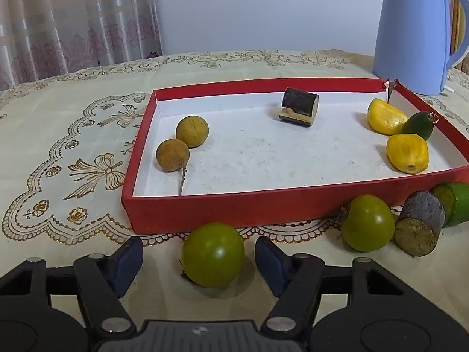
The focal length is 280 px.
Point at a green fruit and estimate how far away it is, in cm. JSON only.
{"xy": [213, 249], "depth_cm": 13.7}
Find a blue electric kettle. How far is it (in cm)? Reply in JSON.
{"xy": [413, 35], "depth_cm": 32.8}
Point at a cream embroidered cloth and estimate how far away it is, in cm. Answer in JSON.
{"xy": [27, 176], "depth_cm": 25.6}
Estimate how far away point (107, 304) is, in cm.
6.8
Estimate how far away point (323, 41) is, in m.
1.026
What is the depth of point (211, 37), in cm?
117.1
